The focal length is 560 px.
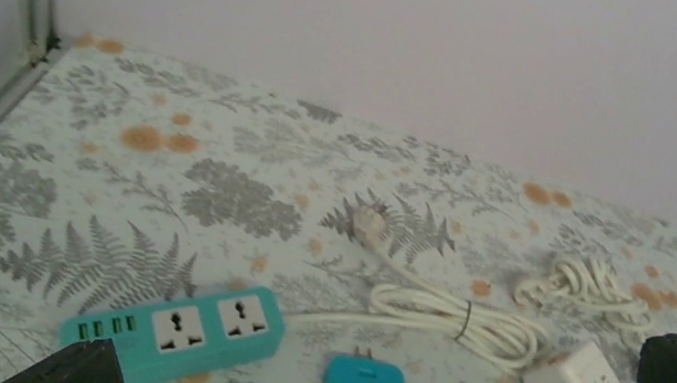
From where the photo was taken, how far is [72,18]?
66.6cm

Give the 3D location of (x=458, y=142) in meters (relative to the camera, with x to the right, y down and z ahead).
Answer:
(0.160, -0.065, 0.729)

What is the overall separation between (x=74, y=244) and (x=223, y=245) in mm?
124

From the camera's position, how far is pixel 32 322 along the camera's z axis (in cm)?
42.3

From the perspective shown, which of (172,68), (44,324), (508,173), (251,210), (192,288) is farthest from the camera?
(508,173)

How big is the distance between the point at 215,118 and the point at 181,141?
58 millimetres

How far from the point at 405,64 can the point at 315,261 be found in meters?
0.27

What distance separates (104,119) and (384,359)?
14.56 inches

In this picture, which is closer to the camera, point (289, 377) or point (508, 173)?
point (289, 377)

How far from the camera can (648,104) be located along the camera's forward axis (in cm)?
65.1

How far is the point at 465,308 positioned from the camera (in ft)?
1.67

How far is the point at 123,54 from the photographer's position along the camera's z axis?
66.2 cm

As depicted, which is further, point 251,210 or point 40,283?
point 251,210

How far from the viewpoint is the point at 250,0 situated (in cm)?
62.2

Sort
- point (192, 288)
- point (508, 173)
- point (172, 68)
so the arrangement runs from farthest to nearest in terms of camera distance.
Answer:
point (508, 173)
point (172, 68)
point (192, 288)

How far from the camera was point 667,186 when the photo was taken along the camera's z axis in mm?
737

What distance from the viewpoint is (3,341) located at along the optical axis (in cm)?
40.8

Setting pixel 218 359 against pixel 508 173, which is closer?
pixel 218 359

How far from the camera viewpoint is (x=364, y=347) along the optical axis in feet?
1.61

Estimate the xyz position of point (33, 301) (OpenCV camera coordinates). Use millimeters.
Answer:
(-231, 83, 433)

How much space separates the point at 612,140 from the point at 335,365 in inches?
18.70

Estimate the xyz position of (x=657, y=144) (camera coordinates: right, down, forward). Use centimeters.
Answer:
(41.1, -6.1, 69.0)

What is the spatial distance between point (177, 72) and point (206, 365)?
1.237 ft
